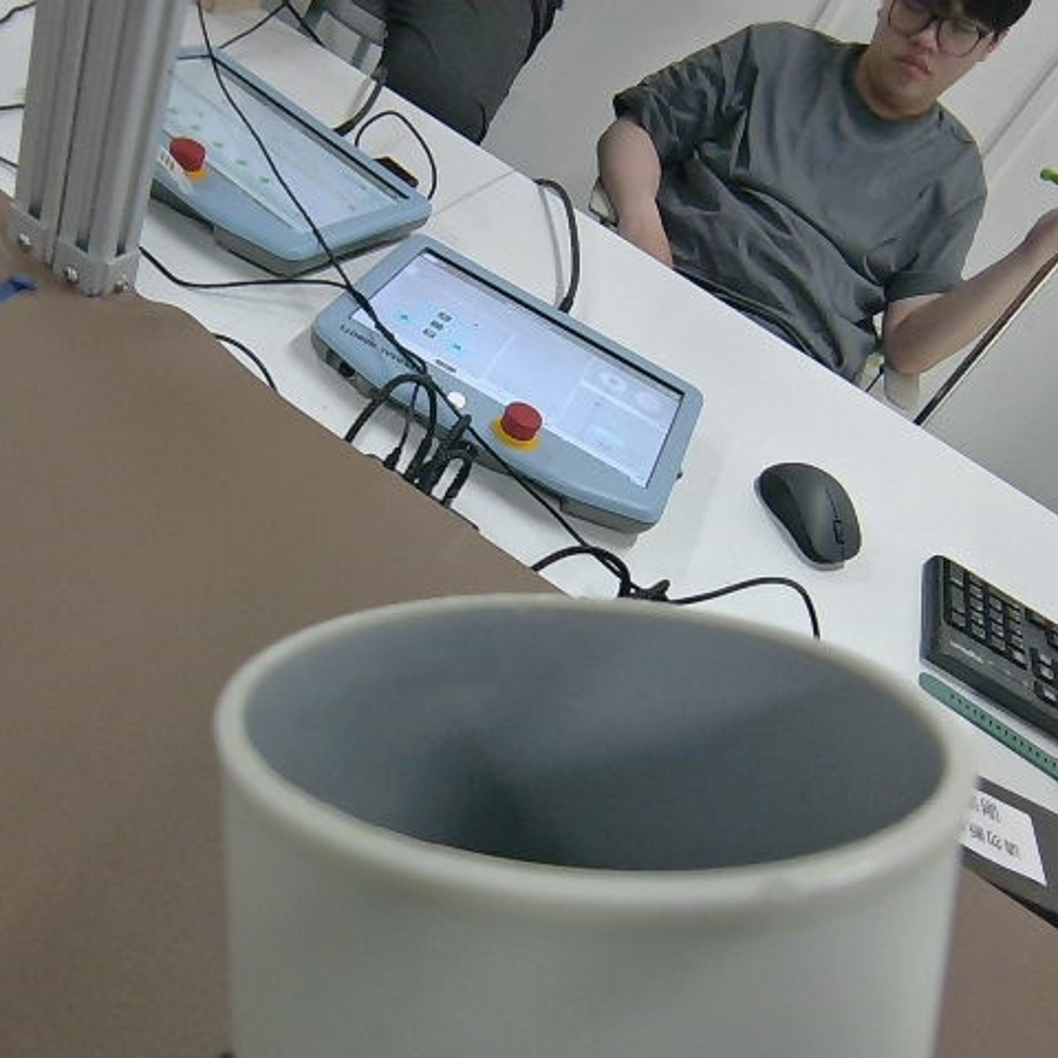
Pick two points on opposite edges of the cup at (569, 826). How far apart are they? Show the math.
Physical span ≈ 7.4 cm
Endpoints: (225, 826), (959, 826)
Apparent span = 959 − 225 = 734 px
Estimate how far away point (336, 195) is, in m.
0.896
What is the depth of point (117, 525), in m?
0.456
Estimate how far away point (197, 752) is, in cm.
39.4
